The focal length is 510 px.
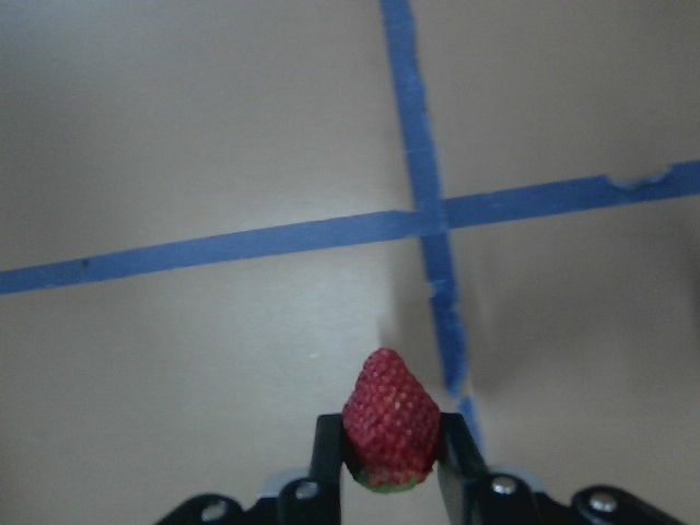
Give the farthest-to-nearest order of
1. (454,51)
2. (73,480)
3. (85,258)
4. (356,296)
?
(73,480), (85,258), (356,296), (454,51)

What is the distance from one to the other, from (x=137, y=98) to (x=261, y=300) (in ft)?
0.28

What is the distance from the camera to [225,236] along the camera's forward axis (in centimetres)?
18.7

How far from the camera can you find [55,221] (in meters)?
0.20

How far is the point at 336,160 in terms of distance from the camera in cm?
17.1

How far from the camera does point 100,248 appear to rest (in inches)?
7.90

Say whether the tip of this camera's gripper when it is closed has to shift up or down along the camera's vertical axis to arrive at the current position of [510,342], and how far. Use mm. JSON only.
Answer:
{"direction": "up", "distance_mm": 31}

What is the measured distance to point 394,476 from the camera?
0.14m

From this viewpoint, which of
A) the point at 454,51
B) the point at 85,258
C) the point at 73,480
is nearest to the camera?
the point at 454,51

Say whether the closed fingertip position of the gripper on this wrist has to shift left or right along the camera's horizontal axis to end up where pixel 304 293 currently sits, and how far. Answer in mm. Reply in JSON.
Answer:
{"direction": "left", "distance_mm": 29}

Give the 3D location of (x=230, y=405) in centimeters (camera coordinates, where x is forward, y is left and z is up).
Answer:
(20.2, 4.8, -5.6)

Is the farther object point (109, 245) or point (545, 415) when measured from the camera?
point (109, 245)

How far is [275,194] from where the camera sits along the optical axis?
0.18 m

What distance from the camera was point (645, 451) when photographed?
0.553 feet

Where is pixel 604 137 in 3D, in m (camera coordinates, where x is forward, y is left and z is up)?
(0.152, -0.076, 0.038)

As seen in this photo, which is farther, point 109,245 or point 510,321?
point 109,245

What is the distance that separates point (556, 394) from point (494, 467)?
3.2cm

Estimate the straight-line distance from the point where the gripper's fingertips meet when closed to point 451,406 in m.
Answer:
0.03

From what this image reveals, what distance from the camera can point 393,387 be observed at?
147 millimetres

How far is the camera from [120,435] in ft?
0.72

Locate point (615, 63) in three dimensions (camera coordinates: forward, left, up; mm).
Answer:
(147, -77, 58)

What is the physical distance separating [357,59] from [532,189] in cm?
6.9

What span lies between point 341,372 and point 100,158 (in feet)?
0.40

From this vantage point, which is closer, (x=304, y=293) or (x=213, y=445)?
(x=304, y=293)

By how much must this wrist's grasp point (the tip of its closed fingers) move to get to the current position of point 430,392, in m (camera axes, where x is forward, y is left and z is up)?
(0.021, -0.016, 0.012)

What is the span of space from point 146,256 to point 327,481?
12.0 centimetres
